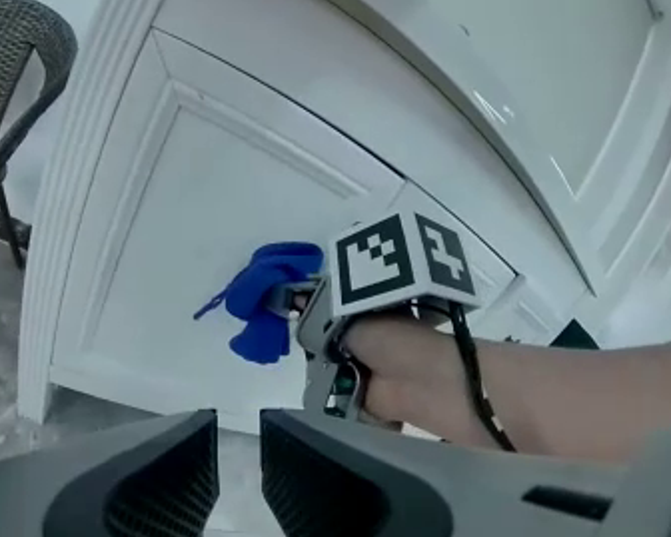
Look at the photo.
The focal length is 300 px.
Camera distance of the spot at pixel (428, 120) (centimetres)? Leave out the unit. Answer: 31.0
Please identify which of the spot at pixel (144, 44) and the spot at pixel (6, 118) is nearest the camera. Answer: spot at pixel (144, 44)
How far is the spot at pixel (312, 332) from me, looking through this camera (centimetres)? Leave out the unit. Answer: 22.0
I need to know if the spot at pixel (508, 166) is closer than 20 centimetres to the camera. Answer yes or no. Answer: no
